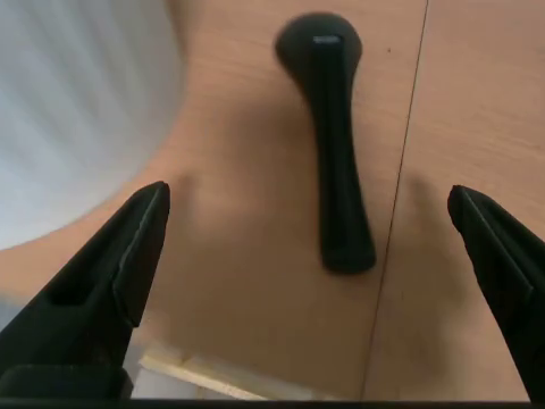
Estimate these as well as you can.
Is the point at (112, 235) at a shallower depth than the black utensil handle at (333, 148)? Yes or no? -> yes
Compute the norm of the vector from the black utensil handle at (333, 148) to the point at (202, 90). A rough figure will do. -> 7 cm
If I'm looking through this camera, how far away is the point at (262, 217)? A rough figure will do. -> 15 cm
